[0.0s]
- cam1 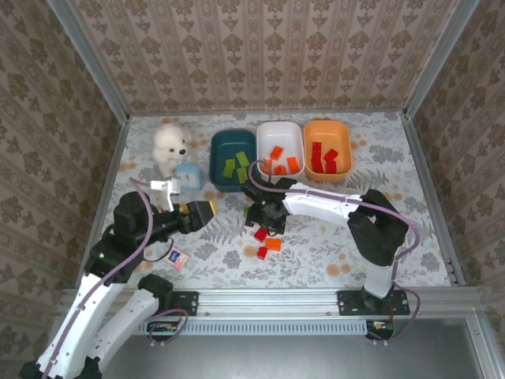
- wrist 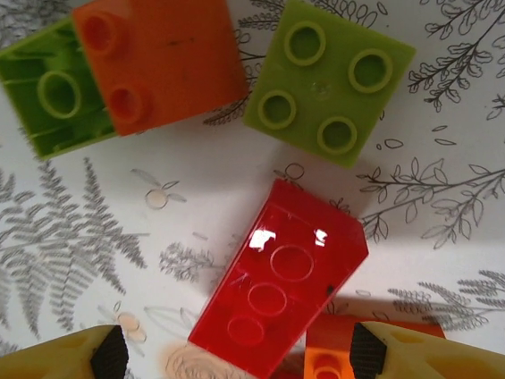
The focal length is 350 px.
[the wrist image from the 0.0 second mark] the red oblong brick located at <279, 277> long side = 6.6 centimeters
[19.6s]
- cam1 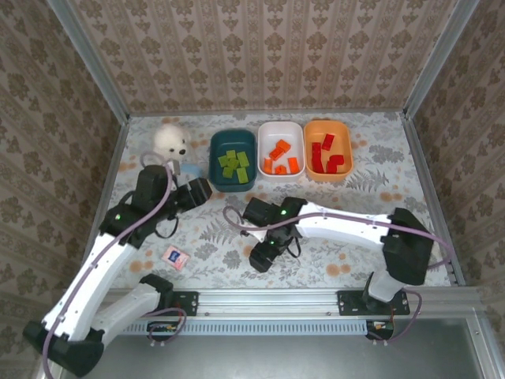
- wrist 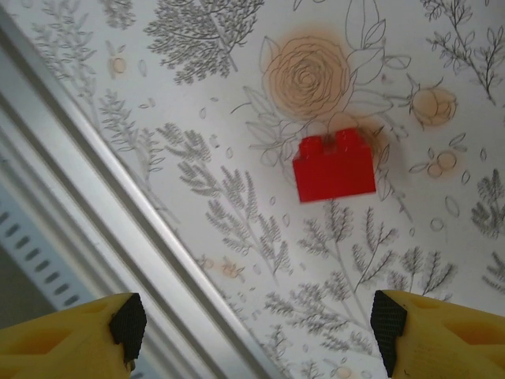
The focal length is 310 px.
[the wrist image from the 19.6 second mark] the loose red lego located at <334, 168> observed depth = 12.4 centimeters
